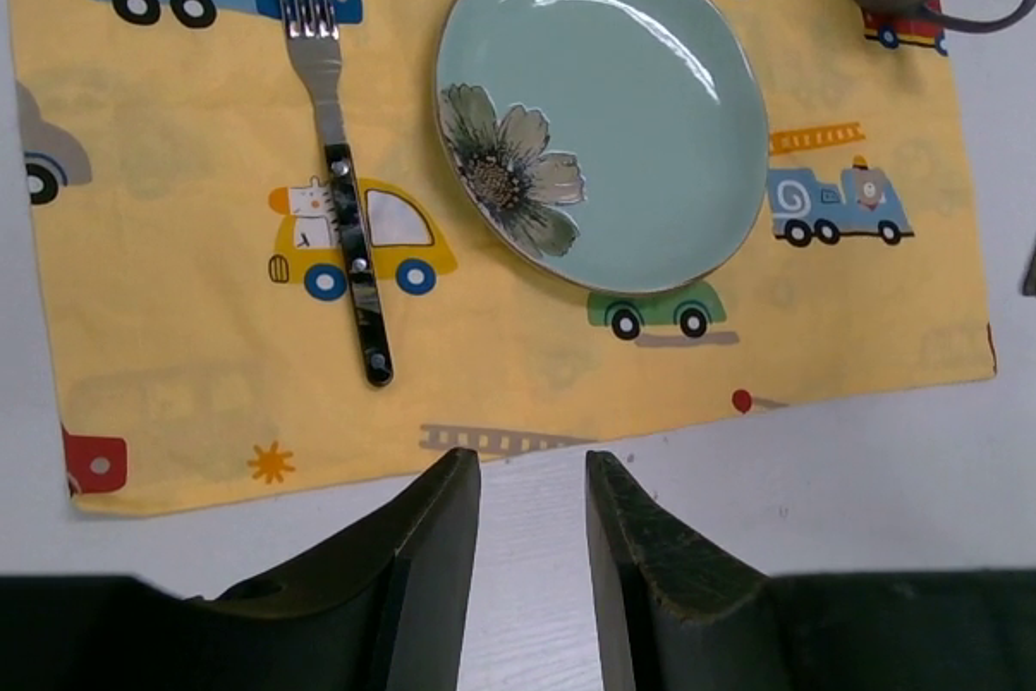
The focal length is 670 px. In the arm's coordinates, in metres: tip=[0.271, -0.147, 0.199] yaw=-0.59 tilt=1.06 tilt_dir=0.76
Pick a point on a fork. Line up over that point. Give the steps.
Fork: at (306, 6)
Going straight down, the gripper lands at: (403, 469)
Offset right in the image ≈ -0.054 m
Offset up in the image ≈ 0.223 m
Image right, in the arm's axes = (cos(yaw), sin(yaw)) = (cos(-0.59), sin(-0.59)) = (0.831, -0.556)
Image up, in the arm's axes = (-sin(yaw), cos(yaw)) = (0.556, 0.831)
Move = offset right × image right + offset up × image up = -0.054 × (0.831, -0.556) + 0.223 × (0.556, 0.831) = (0.079, 0.215) m
New position = tip + move = (0.271, -0.147) + (0.079, 0.215) = (0.350, 0.068) m
Distance to move = √(0.079² + 0.215²) = 0.229 m
Already lined up (within 0.02 m)? 0.229 ≥ 0.02, so no
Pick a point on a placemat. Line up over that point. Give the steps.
Placemat: at (212, 387)
Going straight down, the gripper lands at: (403, 469)
Offset right in the image ≈ -0.086 m
Offset up in the image ≈ 0.036 m
Image right, in the arm's axes = (cos(yaw), sin(yaw)) = (cos(-0.59), sin(-0.59)) = (0.831, -0.556)
Image up, in the arm's axes = (-sin(yaw), cos(yaw)) = (0.556, 0.831)
Move = offset right × image right + offset up × image up = -0.086 × (0.831, -0.556) + 0.036 × (0.556, 0.831) = (-0.051, 0.078) m
New position = tip + move = (0.271, -0.147) + (-0.051, 0.078) = (0.220, -0.069) m
Distance to move = √((-0.051)² + 0.078²) = 0.093 m
Already lined up (within 0.02 m)? 0.093 ≥ 0.02, so no
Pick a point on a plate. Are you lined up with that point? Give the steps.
Plate: at (602, 117)
Going straight down, the gripper lands at: (403, 469)
Offset right in the image ≈ 0.103 m
Offset up in the image ≈ 0.194 m
Image right, in the arm's axes = (cos(yaw), sin(yaw)) = (cos(-0.59), sin(-0.59)) = (0.831, -0.556)
Image up, in the arm's axes = (-sin(yaw), cos(yaw)) = (0.556, 0.831)
Move = offset right × image right + offset up × image up = 0.103 × (0.831, -0.556) + 0.194 × (0.556, 0.831) = (0.193, 0.104) m
New position = tip + move = (0.271, -0.147) + (0.193, 0.104) = (0.464, -0.043) m
Distance to move = √(0.193² + 0.104²) = 0.219 m
Lined up (within 0.02 m)? 0.219 ≥ 0.02, so no
